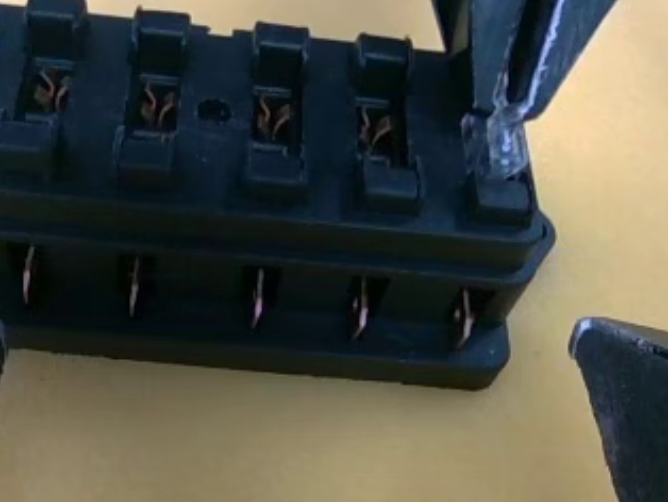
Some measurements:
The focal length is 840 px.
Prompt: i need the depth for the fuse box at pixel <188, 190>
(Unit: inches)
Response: 4.2 inches

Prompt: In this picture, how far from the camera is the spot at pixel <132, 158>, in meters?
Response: 0.103 meters

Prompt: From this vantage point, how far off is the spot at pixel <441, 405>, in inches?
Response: 5.0 inches

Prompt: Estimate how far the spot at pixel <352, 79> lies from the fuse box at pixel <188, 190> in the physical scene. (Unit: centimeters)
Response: 3.1 centimeters

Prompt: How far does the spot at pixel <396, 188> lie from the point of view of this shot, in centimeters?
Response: 10.8 centimeters

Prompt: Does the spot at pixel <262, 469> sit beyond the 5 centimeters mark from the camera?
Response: yes

